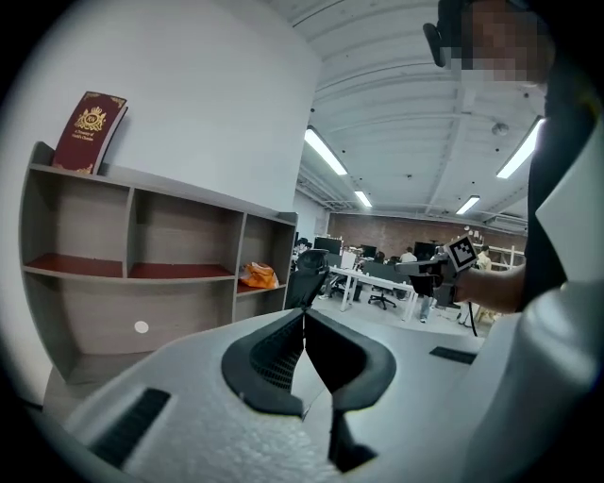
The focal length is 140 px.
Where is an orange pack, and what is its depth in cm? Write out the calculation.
Pixel: (257, 275)
Opposite edges: (243, 273), (277, 278)
Span in the image = sqrt((277 - 243)^2 + (278 - 273)^2) = 34 px
Actual span ≈ 13.5 cm
Distance = focal length * actual span / span in the image = 140 * 13.5 / 34 = 55.6 cm
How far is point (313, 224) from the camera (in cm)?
481.9
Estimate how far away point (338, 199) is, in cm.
445.3
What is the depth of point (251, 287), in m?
0.516
